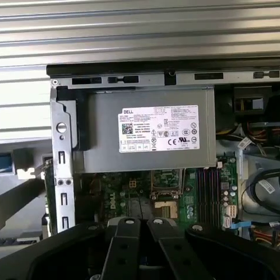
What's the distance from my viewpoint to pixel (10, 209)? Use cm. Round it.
Approximately 26 cm.
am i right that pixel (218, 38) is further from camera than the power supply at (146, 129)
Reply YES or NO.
YES.
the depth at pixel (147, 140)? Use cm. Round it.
Approximately 22 cm.
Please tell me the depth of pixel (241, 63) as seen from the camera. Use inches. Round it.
Approximately 9 in.
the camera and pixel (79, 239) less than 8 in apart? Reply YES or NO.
YES.
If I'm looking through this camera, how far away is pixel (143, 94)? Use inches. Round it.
Approximately 9 in.
